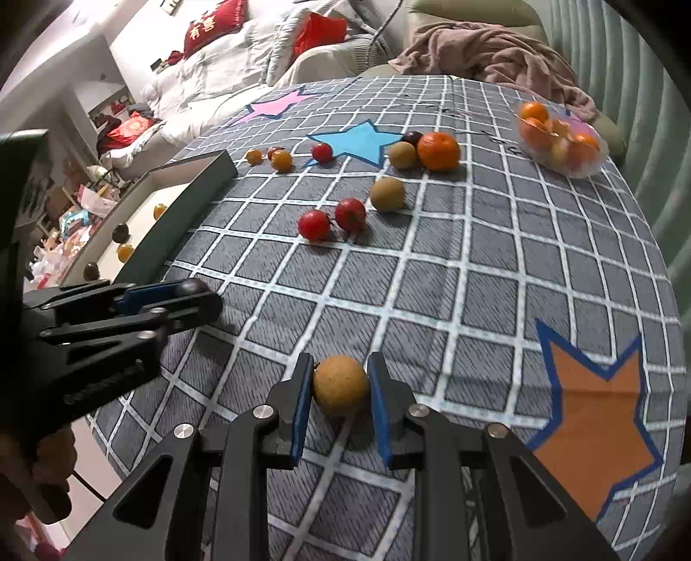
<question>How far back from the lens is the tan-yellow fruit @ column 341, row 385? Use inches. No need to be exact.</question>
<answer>4</answer>
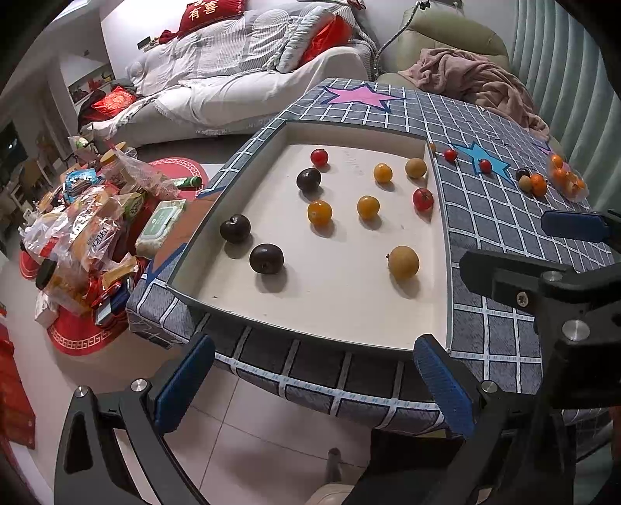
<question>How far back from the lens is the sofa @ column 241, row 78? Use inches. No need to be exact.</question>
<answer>38</answer>
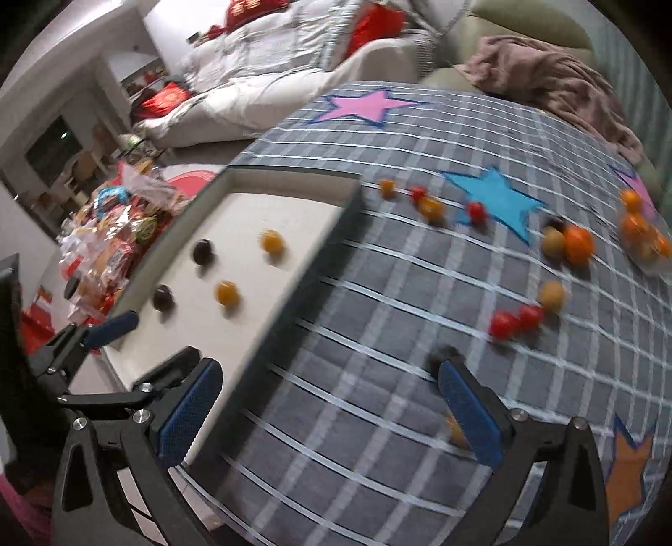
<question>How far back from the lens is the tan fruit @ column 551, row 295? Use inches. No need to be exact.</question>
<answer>6</answer>
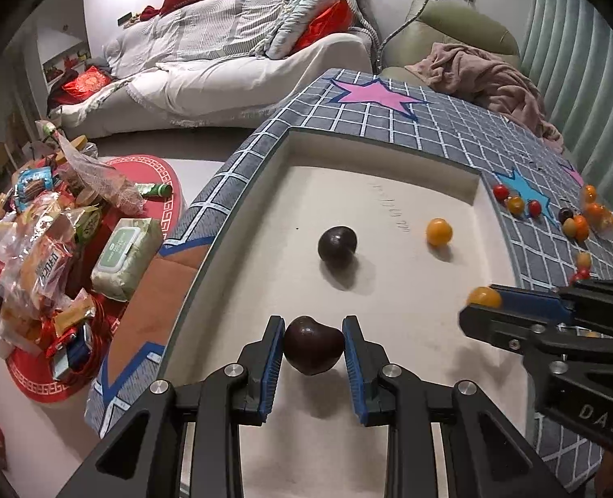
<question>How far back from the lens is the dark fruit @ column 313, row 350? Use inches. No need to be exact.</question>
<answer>4</answer>
